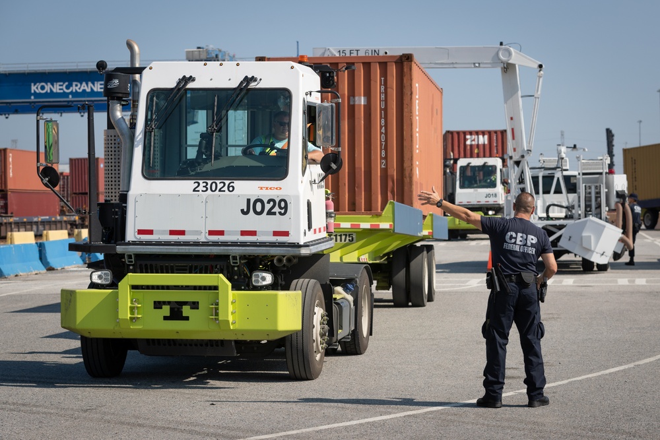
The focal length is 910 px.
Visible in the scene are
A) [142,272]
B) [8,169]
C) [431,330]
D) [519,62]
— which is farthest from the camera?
[8,169]

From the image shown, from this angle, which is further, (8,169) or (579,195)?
(8,169)

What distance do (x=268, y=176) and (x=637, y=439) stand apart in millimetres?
4005

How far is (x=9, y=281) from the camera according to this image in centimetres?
2222

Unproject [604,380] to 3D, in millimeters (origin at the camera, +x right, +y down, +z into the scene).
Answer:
(2602, 1528, 8680)

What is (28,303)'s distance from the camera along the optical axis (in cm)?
1700

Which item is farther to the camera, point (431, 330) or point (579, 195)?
point (579, 195)

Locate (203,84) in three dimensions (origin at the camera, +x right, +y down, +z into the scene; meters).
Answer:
(-1.23, -1.32, 8.90)

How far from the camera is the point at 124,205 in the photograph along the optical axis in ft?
29.0

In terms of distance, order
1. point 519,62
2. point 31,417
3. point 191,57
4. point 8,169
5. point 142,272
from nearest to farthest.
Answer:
point 31,417 < point 142,272 < point 191,57 < point 519,62 < point 8,169

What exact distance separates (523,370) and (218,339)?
3235mm

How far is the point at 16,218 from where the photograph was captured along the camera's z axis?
3878cm

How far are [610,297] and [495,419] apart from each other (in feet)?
33.6

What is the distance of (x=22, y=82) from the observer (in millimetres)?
35594

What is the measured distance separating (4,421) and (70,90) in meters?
29.8

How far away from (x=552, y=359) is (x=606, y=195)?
14055 millimetres

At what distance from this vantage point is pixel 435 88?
1667 centimetres

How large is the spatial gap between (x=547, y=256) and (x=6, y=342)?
291 inches

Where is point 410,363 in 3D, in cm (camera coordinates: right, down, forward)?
(87, 155, 990)

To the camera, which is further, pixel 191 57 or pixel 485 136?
pixel 485 136

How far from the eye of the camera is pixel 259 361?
1038 centimetres

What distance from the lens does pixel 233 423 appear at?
7016mm

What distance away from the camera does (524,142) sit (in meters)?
21.8
